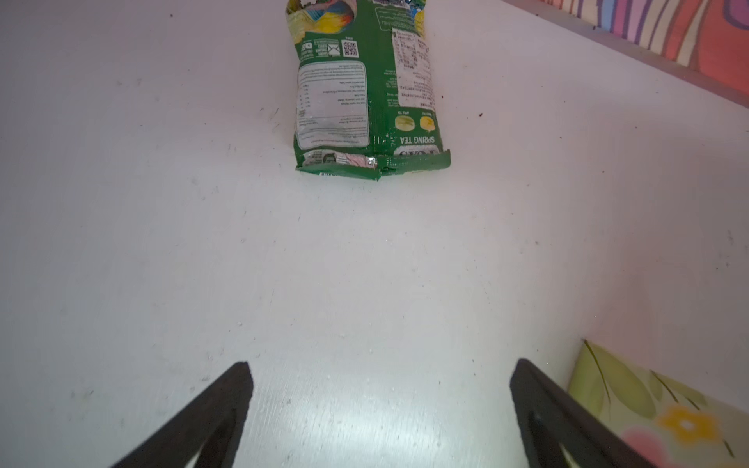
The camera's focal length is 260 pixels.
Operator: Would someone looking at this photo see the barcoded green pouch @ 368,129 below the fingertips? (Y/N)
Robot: N
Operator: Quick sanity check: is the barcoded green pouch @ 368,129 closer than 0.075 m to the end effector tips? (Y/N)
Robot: N
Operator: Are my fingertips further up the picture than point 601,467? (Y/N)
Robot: Y
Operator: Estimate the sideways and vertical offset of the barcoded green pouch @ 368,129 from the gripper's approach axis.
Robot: 0.006 m to the left; 0.061 m up
